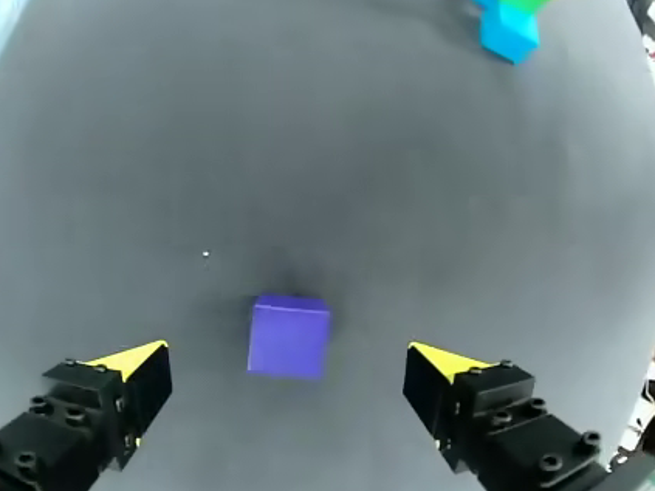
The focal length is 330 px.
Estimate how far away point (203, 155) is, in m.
0.159
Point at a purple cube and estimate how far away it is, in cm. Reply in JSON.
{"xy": [290, 326], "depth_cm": 12.6}
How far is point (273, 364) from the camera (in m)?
0.126
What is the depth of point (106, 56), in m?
0.162
